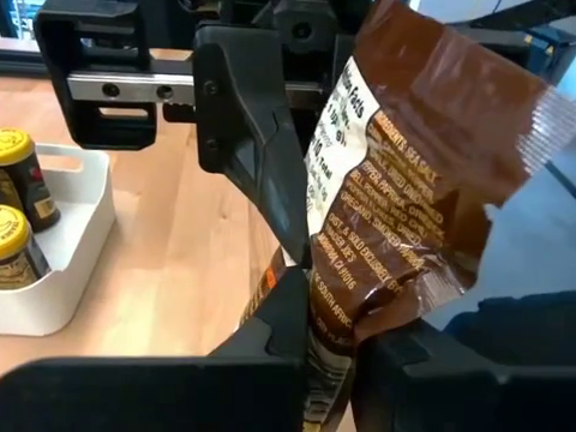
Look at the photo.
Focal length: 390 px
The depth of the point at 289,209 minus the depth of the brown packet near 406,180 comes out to 1.5 in.
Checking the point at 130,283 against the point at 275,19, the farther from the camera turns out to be the point at 130,283.
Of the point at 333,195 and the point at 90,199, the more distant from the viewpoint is the point at 90,199.
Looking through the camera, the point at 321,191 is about 3.9 in away.
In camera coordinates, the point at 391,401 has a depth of 2.6 in.
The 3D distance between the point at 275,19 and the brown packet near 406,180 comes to 4.0 in.
